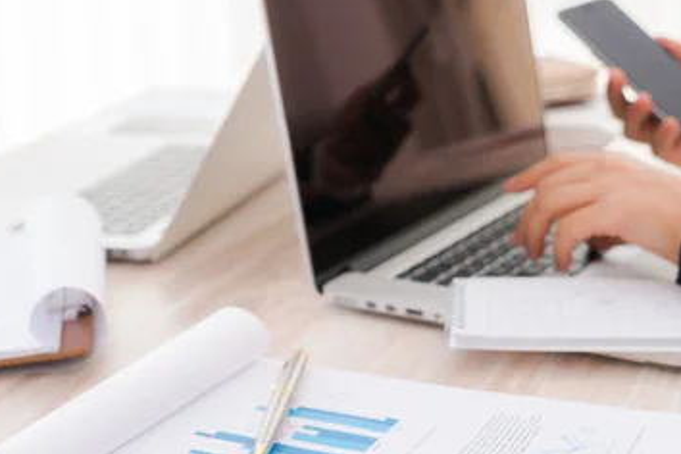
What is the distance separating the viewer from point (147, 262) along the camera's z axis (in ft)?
3.50

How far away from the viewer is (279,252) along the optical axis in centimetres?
109

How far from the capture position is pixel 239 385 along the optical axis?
795 millimetres

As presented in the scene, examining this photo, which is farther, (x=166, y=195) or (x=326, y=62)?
(x=166, y=195)

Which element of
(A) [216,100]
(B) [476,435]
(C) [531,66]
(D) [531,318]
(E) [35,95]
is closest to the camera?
(B) [476,435]

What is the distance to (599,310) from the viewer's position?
86cm

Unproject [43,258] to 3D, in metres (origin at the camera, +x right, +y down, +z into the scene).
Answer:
(-0.21, 0.02, 0.92)

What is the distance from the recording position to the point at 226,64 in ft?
9.39

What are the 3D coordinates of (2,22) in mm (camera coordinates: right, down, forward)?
(-677, -412, 2564)

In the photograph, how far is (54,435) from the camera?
686mm

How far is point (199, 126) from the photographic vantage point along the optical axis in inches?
58.1

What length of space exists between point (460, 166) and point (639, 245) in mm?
223

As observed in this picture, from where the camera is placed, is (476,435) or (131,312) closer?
(476,435)

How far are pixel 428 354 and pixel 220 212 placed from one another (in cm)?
37

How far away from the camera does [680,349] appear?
31.6 inches

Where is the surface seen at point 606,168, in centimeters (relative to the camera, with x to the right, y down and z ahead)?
(21, -5, 97)

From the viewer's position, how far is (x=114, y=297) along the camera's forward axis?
0.99 m

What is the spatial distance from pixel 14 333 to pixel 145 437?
0.18 m

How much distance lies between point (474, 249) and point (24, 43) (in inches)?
70.9

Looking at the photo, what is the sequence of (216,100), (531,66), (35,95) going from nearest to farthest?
(531,66) → (216,100) → (35,95)

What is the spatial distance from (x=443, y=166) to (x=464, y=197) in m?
0.04

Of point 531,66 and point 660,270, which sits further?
point 531,66

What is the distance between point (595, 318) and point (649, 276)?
0.12 meters
